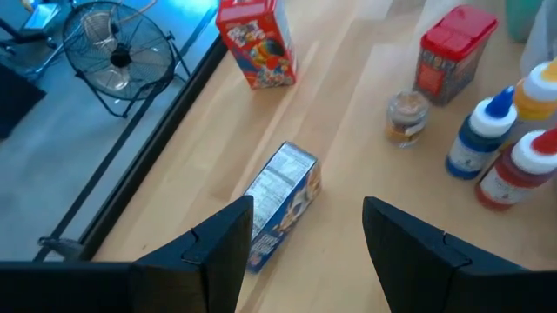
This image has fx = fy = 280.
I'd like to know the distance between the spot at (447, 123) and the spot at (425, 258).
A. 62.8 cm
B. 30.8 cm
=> B. 30.8 cm
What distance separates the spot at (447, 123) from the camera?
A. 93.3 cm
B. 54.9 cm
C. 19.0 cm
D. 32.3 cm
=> D. 32.3 cm
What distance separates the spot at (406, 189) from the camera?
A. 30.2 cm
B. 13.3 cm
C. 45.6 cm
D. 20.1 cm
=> A. 30.2 cm
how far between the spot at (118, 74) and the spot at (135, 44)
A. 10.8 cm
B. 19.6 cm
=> B. 19.6 cm
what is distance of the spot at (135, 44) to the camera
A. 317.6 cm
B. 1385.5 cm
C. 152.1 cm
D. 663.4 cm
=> C. 152.1 cm
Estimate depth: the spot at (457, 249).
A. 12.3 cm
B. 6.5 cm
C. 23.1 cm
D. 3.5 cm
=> B. 6.5 cm
